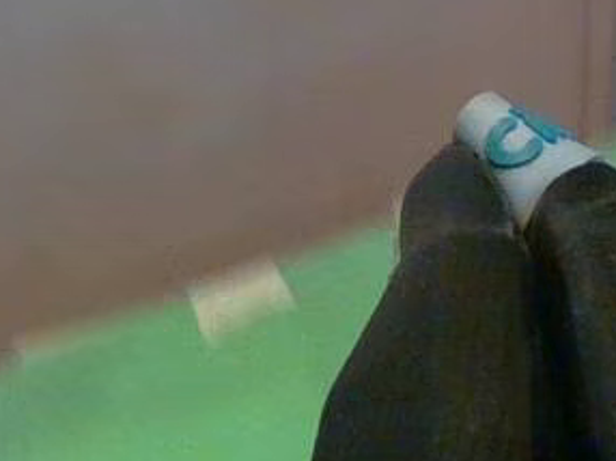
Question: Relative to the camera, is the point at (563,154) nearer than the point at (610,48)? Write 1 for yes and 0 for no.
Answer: 1

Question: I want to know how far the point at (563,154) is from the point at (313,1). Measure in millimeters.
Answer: ~761 mm.

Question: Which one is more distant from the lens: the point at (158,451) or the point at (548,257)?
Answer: The point at (158,451).

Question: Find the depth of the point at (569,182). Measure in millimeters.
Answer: ~86 mm.

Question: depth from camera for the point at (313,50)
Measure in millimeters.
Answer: ~851 mm.

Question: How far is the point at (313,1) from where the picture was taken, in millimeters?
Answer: ~823 mm.

